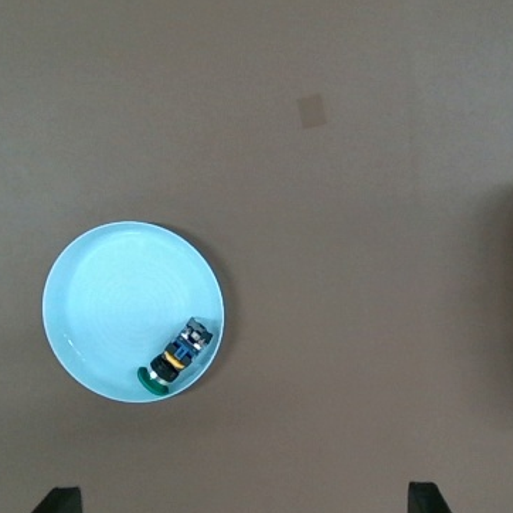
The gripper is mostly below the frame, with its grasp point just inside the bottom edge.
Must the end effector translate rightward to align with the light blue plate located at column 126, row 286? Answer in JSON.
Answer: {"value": false}
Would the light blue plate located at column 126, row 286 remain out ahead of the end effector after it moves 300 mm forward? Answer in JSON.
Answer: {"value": true}
